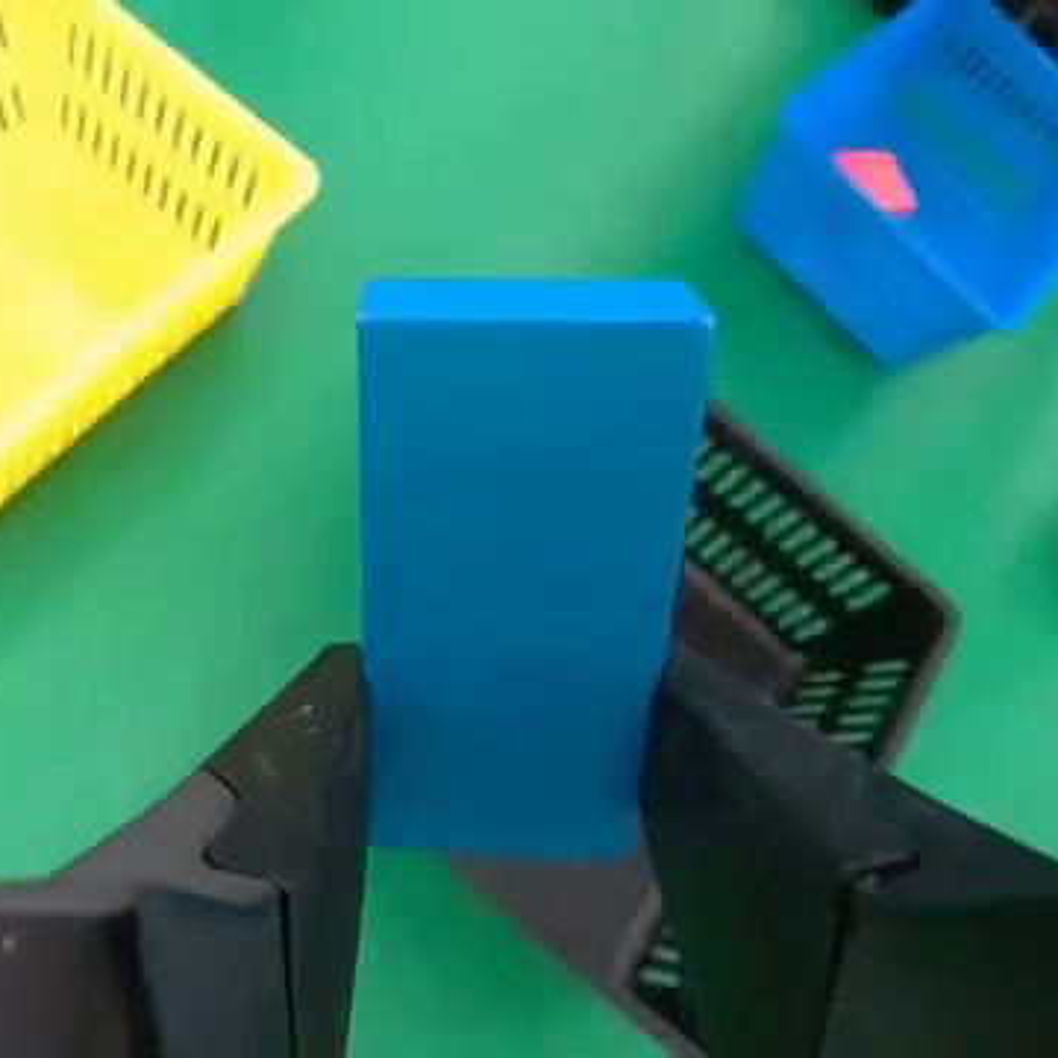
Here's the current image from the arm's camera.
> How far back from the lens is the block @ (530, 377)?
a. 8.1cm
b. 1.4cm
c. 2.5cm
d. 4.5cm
a. 8.1cm
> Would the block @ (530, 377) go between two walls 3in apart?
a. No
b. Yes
b. Yes
